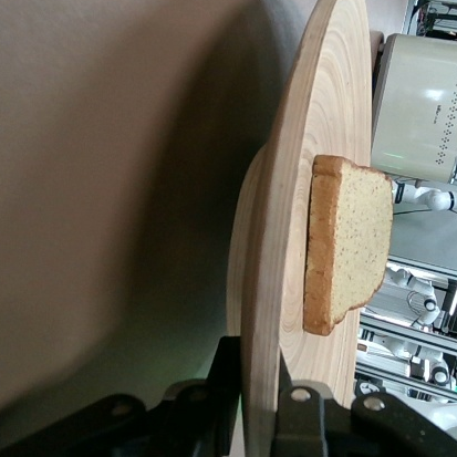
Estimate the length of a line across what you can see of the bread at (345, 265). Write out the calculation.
Actual size: about 7.6 cm
Endpoints: (341, 321), (354, 163)
Size in pixels = sqrt((354 - 341)^2 + (321 - 163)^2) = 159 px
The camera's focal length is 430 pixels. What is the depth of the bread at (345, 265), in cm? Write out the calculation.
Depth = focal length * actual size / size in pixels = 430 * 7.6 / 159 = 20.6 cm
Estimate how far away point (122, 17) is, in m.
0.109
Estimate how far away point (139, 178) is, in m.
0.132
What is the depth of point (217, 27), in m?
0.159
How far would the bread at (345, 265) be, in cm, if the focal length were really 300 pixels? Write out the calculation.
Depth = focal length * actual size / size in pixels = 300 * 7.6 / 159 = 14.3 cm
